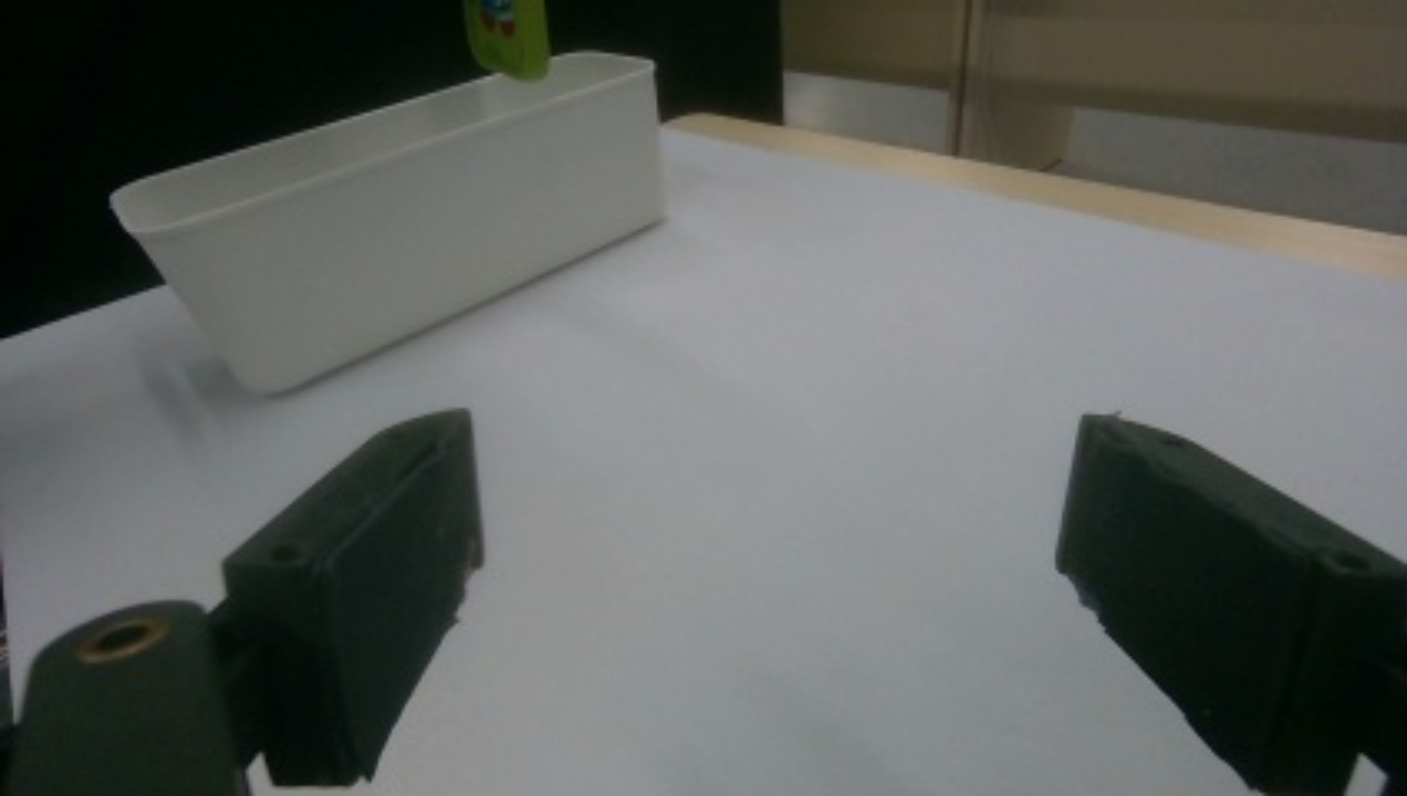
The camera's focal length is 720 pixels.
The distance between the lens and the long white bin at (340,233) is 13 in.
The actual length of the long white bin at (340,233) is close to 10 in.
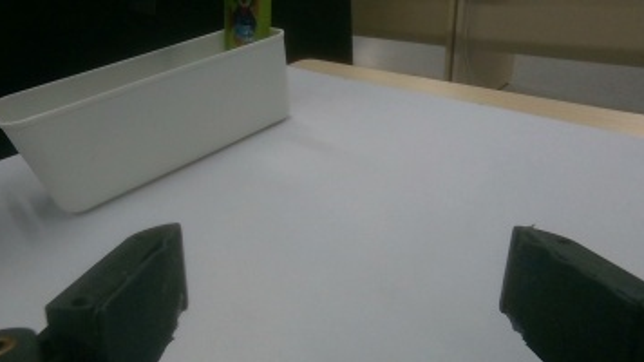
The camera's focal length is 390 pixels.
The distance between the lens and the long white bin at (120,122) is 13 in.
